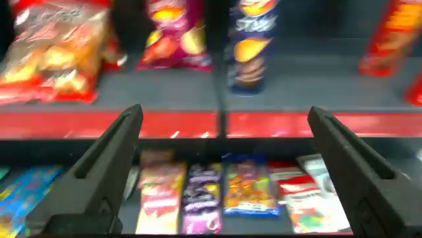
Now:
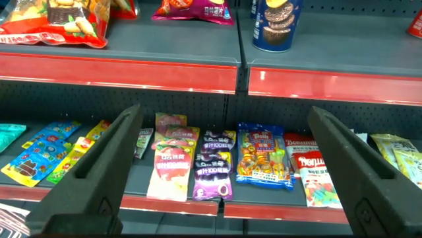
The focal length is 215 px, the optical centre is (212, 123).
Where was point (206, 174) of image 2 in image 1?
[194, 209]
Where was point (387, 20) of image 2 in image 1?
[342, 58]
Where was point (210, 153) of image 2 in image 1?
[196, 187]
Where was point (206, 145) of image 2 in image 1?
[192, 180]
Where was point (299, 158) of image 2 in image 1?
[283, 185]
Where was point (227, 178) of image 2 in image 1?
[215, 212]
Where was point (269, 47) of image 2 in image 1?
[243, 92]
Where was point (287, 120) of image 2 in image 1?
[268, 148]
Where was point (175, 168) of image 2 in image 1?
[162, 205]
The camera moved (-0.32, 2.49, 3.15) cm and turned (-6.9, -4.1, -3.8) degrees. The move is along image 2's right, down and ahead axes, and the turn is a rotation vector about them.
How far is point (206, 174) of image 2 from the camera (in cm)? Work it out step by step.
Same point in image 1: (194, 209)
Lens distortion: small
Corrected for the turn = (194, 209) rotated by (6.9, 4.1, 3.8) degrees = (205, 179)
Disparity in y = 179 - 174 = 5 px, too small to triangulate
Depth by eye ≈ 63.1 cm
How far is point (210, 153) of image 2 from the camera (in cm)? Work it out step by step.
Same point in image 1: (196, 187)
Lens distortion: small
Corrected for the turn = (196, 187) rotated by (6.9, 4.1, 3.8) degrees = (208, 159)
Disparity in y = 159 - 153 = 6 px, too small to triangulate
Depth by eye ≈ 69.1 cm
